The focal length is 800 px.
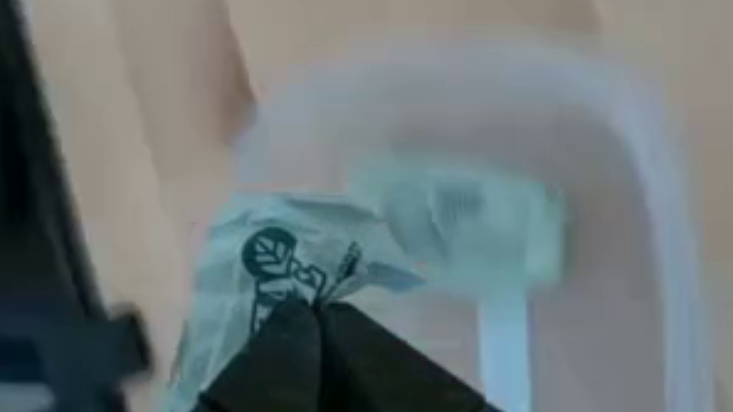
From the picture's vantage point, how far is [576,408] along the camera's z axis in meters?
0.196

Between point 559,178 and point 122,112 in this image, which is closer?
point 559,178

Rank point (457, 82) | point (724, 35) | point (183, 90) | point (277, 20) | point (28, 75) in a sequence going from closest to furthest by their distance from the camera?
point (724, 35)
point (457, 82)
point (277, 20)
point (183, 90)
point (28, 75)

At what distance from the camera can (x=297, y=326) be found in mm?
97

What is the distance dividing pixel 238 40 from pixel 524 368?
120 millimetres

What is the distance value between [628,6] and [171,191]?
0.474 feet

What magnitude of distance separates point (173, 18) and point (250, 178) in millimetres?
57

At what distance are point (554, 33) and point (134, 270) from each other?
0.158 m

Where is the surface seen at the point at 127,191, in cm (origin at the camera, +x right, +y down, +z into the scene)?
(-8.2, -0.5, 26.6)

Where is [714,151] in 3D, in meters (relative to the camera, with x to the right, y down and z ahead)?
(0.069, -0.011, 0.175)

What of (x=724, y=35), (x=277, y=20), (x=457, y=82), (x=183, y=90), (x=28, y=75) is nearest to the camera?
(x=724, y=35)

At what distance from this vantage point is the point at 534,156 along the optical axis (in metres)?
0.193

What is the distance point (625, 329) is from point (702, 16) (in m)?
0.068

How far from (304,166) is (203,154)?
38 mm

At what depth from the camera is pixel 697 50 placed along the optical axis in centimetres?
17.4

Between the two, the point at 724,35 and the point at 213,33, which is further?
the point at 213,33

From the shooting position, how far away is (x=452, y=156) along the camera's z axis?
204 mm

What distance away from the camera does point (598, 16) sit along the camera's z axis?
0.183 m

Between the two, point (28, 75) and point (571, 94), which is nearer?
point (571, 94)

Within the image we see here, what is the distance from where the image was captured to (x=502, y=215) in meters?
0.194

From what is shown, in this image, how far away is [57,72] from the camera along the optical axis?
27.7cm

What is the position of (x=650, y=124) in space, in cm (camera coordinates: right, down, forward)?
(5.8, -1.7, 18.0)

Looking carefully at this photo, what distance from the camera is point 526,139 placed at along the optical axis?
194 mm
